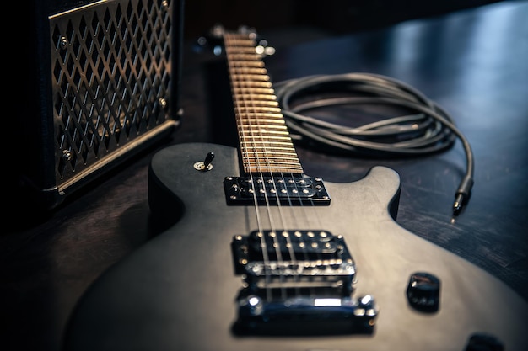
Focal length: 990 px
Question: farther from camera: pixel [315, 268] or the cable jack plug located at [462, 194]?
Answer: I think the cable jack plug located at [462, 194].

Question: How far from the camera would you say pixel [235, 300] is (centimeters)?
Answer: The depth is 72.2 centimeters.

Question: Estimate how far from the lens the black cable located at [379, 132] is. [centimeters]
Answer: 103.4 centimeters from the camera.

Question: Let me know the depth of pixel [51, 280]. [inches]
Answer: Maybe 31.3 inches.

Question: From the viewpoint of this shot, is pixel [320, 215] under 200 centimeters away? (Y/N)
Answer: Y

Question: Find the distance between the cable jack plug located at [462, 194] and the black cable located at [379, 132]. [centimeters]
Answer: Best guess: 13.7 centimeters.

